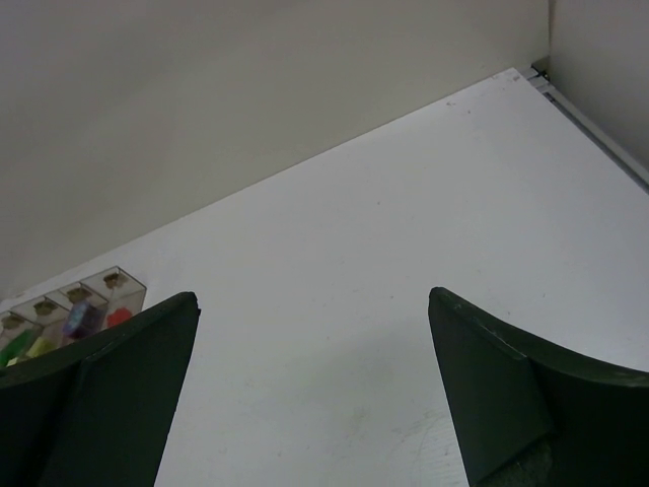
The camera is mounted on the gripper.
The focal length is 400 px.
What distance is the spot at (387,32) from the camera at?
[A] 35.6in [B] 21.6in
[B]
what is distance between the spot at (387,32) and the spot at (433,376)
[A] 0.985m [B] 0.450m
[B]
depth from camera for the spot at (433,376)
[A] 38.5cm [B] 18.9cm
[A]
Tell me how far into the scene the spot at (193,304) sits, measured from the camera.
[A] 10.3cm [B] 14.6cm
[B]
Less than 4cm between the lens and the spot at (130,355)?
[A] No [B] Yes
[A]
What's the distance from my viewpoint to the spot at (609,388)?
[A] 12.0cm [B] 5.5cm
[B]
